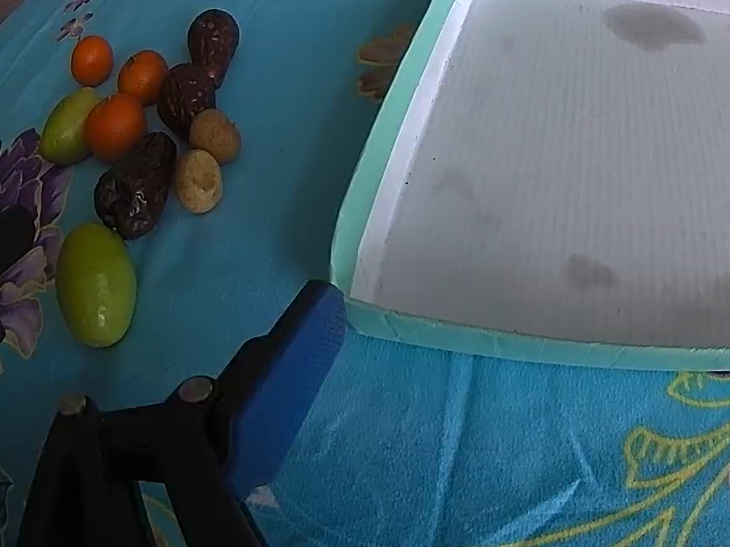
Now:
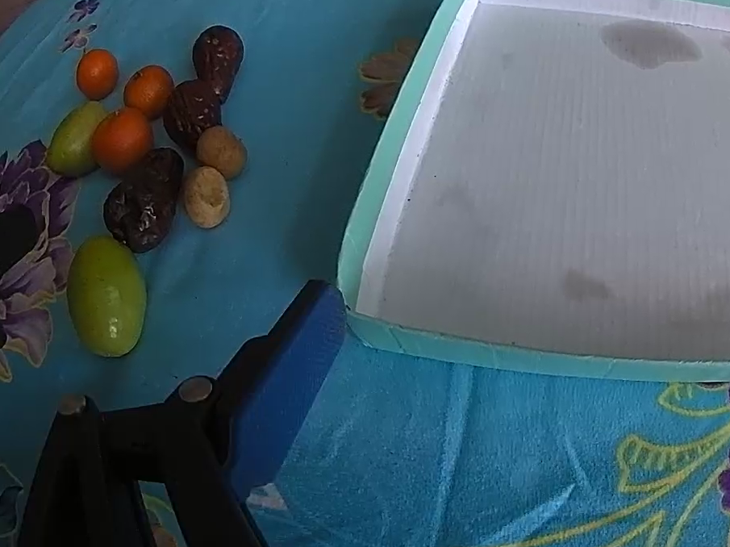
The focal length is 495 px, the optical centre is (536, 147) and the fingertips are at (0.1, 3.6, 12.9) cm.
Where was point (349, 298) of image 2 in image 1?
[344, 285]
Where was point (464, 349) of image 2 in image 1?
[463, 337]
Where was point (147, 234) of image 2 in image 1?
[137, 220]
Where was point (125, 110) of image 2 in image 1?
[118, 95]
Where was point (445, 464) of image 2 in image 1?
[444, 459]
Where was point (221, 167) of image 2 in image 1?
[213, 150]
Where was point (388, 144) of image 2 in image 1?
[384, 127]
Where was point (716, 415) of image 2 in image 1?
[727, 406]
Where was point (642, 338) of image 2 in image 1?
[649, 326]
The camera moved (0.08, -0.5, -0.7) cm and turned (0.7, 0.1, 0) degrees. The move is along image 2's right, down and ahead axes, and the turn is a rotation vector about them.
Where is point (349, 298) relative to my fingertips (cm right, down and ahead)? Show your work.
Match in image 1: (344, 285)
Lens distortion: too large to triangulate
Depth ~ 15.0 cm
Right of the camera ~ -6.2 cm
Down from the camera ~ 5.0 cm
From the fingertips = (right, down, depth) - fingertips = (-6.2, 5.0, 15.0) - (0.1, 3.6, 12.9) = (-6.3, 1.4, 2.1) cm
Would the fingertips close on that exact spot? no
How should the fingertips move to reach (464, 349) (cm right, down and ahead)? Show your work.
Match in image 1: (463, 337)
Lens distortion: small
Without the rotation = (463, 337) rotated by (-0.7, -0.1, 0) degrees = (462, 344)
Shift in y = 344 - 349 = -5 px, too small to triangulate
Depth ~ 14.3 cm
Right of the camera ~ -2.2 cm
Down from the camera ~ 6.2 cm
From the fingertips = (right, down, depth) - fingertips = (-2.2, 6.2, 14.3) - (0.1, 3.6, 12.9) = (-2.3, 2.6, 1.4) cm
Would the fingertips close on that exact spot? no
